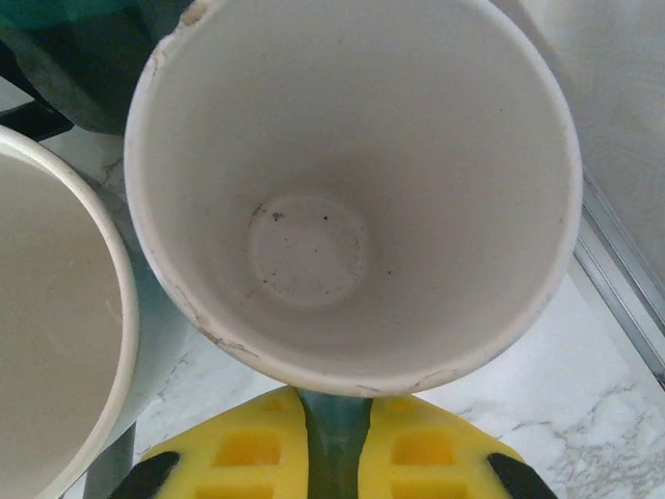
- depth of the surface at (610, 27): 20 centimeters
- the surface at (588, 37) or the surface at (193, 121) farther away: the surface at (588, 37)
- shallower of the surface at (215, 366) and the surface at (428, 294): the surface at (428, 294)
